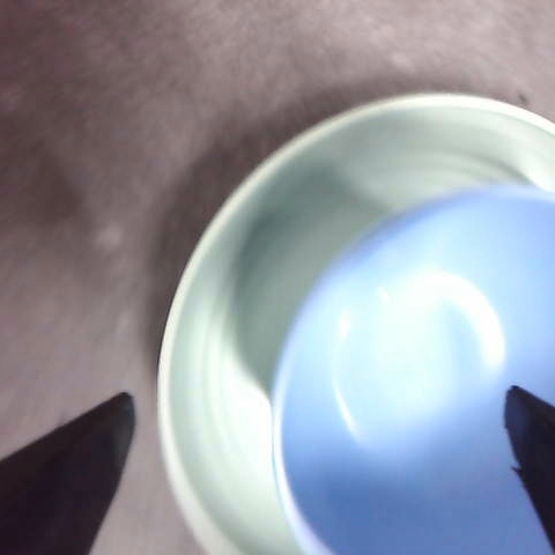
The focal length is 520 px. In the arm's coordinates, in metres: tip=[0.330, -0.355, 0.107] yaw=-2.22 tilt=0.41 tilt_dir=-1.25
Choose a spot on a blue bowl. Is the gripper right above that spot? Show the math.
Blue bowl: at (487, 291)
Going straight down, the gripper lands at: (292, 369)
Error right in the picture ≈ 0.086 m
Error up in the picture ≈ 0.022 m
Picture right, in the arm's axes = (cos(yaw), sin(yaw)) = (cos(-2.22), sin(-2.22)) = (-0.605, -0.797)
Picture up, in the arm's axes = (-sin(yaw), cos(yaw)) = (0.797, -0.605)
Move = error right · picture right + error up · picture up = 0.086 · (-0.605, -0.797) + 0.022 · (0.797, -0.605) = (-0.034, -0.082) m
Target = tip + move = (0.330, -0.355) + (-0.034, -0.082) = (0.296, -0.437) m
Distance to move = √((-0.034)² + (-0.082)²) = 0.089 m
Lined up (within 0.02 m)? 0.089 ≥ 0.02, so no
